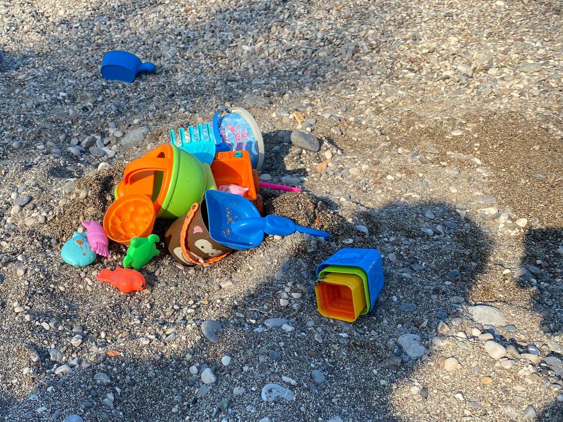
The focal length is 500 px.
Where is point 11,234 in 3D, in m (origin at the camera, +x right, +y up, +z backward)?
(-1.42, -0.12, -2.62)

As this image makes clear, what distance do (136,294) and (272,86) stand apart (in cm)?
243

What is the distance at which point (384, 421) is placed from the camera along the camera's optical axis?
71.8 inches

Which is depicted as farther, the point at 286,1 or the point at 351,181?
the point at 286,1

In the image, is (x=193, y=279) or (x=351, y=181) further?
(x=351, y=181)

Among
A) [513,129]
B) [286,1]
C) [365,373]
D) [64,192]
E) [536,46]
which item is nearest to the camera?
[365,373]

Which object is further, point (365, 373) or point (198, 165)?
point (198, 165)

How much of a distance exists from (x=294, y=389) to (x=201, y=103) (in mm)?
2707

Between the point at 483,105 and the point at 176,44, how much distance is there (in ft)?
9.29

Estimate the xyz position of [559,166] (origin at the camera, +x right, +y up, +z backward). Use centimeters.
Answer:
(178, 28, -320)

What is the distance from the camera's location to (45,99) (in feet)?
13.0

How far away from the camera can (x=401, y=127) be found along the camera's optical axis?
3711 mm

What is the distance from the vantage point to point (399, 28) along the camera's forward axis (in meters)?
4.77

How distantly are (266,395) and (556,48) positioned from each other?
12.9ft

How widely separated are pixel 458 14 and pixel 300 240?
3.50m

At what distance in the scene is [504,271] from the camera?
2488 millimetres

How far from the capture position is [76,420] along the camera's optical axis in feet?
5.74

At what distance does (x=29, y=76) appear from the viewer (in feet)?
14.2

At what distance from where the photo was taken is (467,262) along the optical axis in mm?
2568

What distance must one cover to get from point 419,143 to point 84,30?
3587 mm

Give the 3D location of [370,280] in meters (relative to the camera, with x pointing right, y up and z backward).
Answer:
(0.38, -0.30, -2.14)

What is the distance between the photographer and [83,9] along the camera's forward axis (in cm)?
532

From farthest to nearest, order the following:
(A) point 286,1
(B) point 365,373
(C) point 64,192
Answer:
(A) point 286,1
(C) point 64,192
(B) point 365,373
